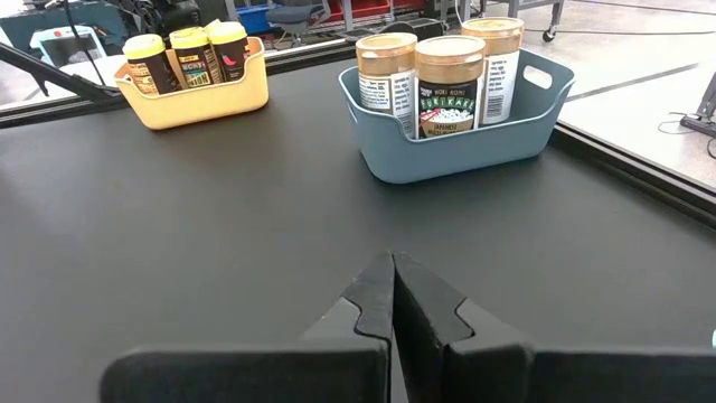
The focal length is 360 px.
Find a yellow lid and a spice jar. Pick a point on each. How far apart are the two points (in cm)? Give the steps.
Yellow lid: at (142, 46), depth ≈ 46.3 cm
Spice jar: at (449, 55), depth ≈ 28.5 cm
Offset across the image ≈ 36.2 cm
Depth offset = 46.3 - 28.5 = 17.8 cm
Distance = sqrt(offset across the image^2 + depth offset^2) = sqrt(36.2^2 + 17.8^2) = 40.3 cm
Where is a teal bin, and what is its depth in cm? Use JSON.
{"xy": [404, 160], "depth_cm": 31.9}
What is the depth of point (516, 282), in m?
0.239
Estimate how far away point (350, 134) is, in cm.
44.2
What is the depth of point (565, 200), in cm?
30.2
